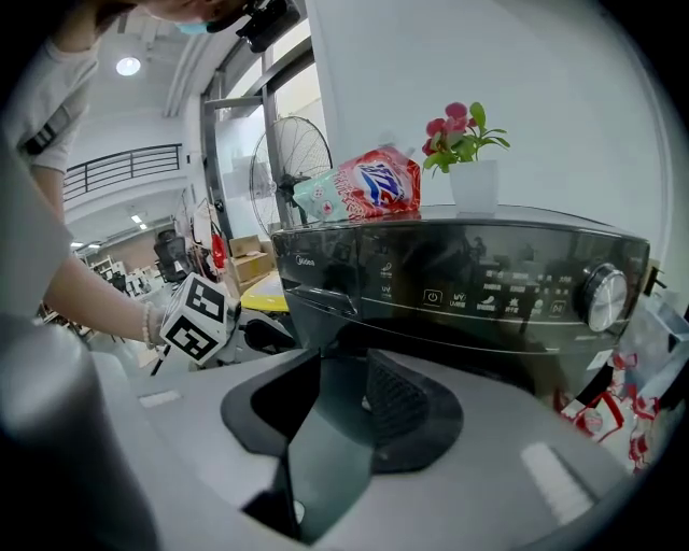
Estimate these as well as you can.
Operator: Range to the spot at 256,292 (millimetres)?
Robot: 720 millimetres
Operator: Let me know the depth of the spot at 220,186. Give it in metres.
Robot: 1.32 metres
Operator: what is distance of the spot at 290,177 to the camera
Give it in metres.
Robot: 0.80 metres
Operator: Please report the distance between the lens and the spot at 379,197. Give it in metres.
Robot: 0.26 metres
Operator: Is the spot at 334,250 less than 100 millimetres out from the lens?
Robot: no
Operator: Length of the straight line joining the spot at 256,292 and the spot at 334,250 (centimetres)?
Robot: 66 centimetres
